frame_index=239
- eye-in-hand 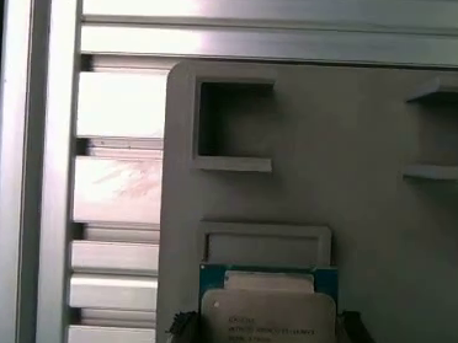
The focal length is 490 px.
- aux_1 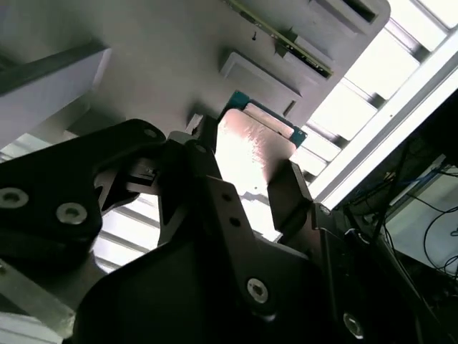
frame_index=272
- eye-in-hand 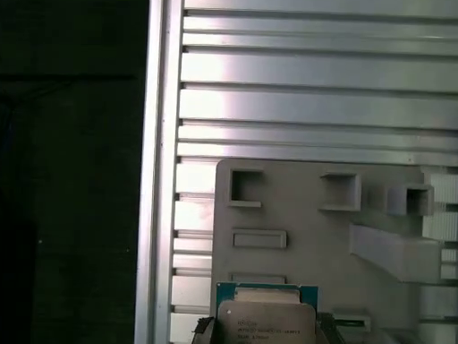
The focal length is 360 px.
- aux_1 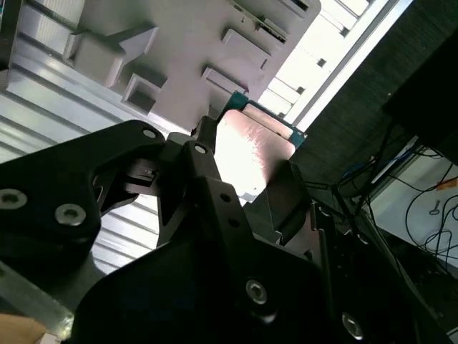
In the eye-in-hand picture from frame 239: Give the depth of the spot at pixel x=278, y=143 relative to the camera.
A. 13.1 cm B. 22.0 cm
B.
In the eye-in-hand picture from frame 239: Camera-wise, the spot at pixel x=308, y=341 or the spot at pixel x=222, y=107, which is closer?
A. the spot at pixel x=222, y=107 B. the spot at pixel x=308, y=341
B.
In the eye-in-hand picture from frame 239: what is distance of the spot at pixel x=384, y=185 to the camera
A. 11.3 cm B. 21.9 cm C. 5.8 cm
B.
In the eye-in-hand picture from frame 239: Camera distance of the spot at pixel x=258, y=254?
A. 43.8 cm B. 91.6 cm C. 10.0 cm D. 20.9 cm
D.
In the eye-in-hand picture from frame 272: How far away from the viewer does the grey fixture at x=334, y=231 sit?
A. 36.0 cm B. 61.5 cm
A.
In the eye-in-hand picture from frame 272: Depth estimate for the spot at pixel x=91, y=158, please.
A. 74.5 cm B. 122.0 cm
B.
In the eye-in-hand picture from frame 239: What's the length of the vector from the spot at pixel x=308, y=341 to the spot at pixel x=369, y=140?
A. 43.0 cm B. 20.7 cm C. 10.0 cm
C.
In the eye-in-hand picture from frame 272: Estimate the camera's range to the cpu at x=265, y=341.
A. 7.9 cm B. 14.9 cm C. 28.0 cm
B.
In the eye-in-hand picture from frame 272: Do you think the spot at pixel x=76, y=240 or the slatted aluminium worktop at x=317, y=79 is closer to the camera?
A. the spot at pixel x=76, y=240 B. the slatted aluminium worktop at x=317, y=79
B.
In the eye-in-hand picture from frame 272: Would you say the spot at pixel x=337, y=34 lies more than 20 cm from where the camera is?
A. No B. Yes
B.
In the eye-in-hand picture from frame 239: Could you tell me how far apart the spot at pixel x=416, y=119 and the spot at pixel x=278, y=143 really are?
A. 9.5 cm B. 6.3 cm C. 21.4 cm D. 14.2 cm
B.
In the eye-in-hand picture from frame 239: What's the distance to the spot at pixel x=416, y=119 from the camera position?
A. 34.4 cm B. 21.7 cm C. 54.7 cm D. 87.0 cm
B.
